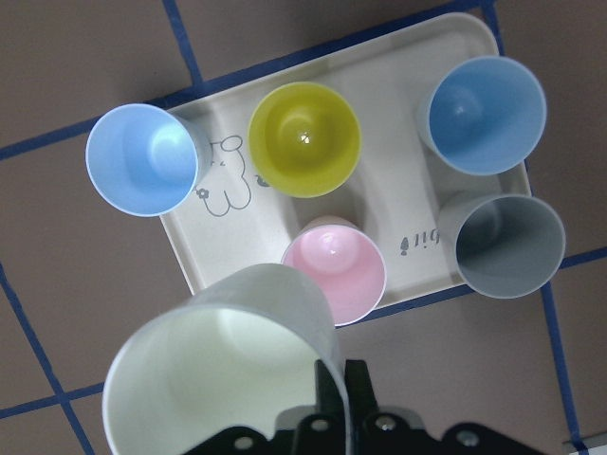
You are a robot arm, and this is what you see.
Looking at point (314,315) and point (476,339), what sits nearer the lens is point (314,315).
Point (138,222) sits 393 mm from the camera.
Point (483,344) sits 414 mm from the camera.
